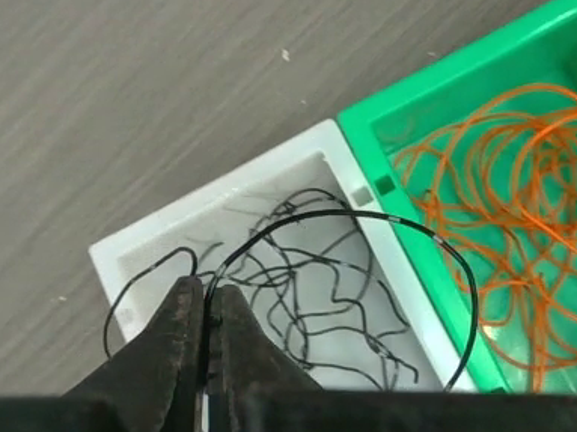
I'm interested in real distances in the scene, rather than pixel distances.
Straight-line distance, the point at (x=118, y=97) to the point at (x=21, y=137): 66 mm.
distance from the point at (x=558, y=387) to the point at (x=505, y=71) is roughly 147 mm
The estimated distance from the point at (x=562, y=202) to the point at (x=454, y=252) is 57 mm.
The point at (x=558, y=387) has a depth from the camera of 314 mm.
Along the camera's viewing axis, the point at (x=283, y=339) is 331 mm out.
